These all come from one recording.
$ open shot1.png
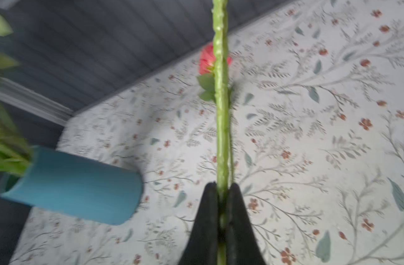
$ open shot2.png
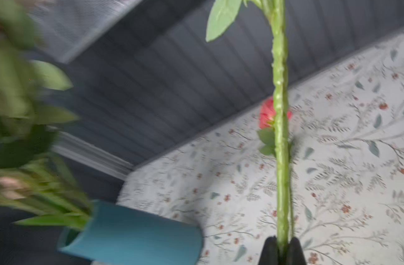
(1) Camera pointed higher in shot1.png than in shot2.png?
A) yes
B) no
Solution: B) no
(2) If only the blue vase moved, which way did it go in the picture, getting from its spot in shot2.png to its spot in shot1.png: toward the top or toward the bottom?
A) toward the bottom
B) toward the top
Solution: B) toward the top
